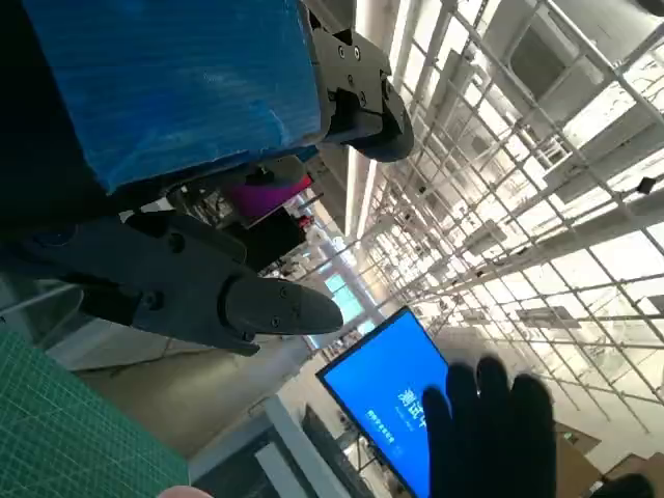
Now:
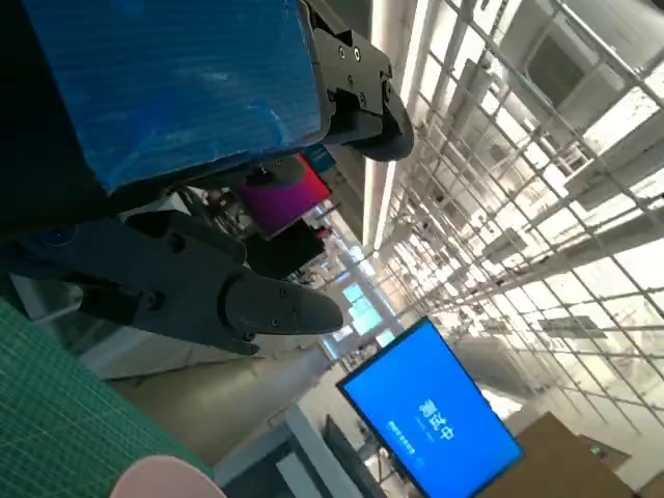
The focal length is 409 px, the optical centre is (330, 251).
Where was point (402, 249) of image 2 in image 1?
[384, 240]
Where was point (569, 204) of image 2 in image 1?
[547, 197]
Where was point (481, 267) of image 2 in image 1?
[462, 258]
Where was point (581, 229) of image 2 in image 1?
[559, 222]
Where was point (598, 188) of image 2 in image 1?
[575, 181]
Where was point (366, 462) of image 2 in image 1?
[346, 450]
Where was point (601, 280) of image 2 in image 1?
[576, 272]
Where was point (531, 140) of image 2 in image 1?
[512, 132]
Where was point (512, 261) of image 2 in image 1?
[491, 253]
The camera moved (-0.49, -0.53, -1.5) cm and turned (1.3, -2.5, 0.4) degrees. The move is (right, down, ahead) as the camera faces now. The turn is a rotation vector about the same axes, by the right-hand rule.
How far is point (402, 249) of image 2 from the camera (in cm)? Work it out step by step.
Match in image 1: (384, 240)
Lens distortion: small
Corrected for the turn = (384, 240) rotated by (-1.3, 2.5, -0.4) degrees = (402, 249)
Shift in x = 402 - 402 = 0 px, too small to triangulate
Depth by eye ≈ 568.6 cm
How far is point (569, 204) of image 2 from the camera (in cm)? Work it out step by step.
Match in image 1: (547, 197)
Lens distortion: small
Corrected for the turn = (547, 197) rotated by (-1.3, 2.5, -0.4) degrees = (569, 204)
Shift in x = 569 - 569 = 0 px, too small to triangulate
Depth by eye ≈ 343.4 cm
